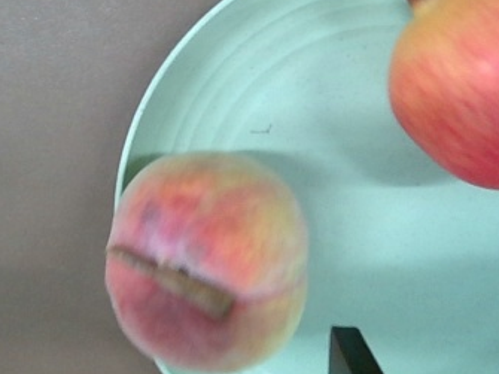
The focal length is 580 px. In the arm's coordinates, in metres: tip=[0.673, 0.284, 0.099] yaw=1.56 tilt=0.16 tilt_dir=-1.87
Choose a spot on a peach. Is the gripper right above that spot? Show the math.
Peach: pixel (207, 245)
Where the gripper would land: (184, 299)
Offset right in the image ≈ 0.008 m
Offset up in the image ≈ 0.018 m
Image right, in the arm's axes = (cos(yaw), sin(yaw)) = (cos(1.56), sin(1.56)) = (0.011, 1.000)
Image up, in the arm's axes = (-sin(yaw), cos(yaw)) = (-1.000, 0.011)
Move = offset right × image right + offset up × image up = 0.008 × (0.011, 1.000) + 0.018 × (-1.000, 0.011) = (-0.018, 0.008) m
Target = tip + move = (0.673, 0.284) + (-0.018, 0.008) = (0.655, 0.292) m
Distance to move = √((-0.018)² + 0.008²) = 0.01970 m
Lined up (within 0.02 m)? 0.01970 < 0.02, so yes
